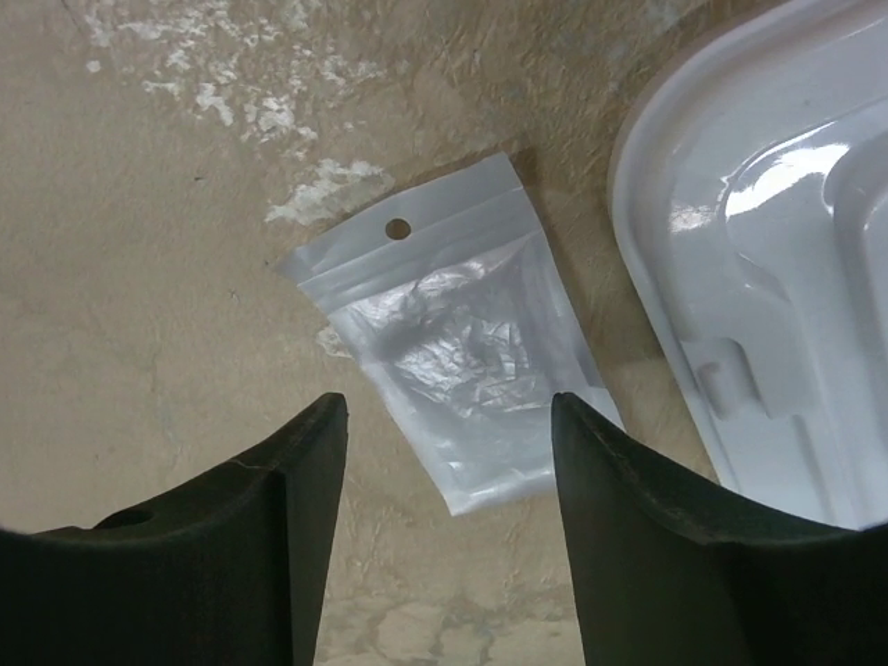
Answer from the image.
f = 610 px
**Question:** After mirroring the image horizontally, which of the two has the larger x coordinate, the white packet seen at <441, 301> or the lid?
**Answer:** The white packet

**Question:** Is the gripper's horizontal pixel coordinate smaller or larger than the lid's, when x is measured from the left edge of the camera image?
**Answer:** Smaller

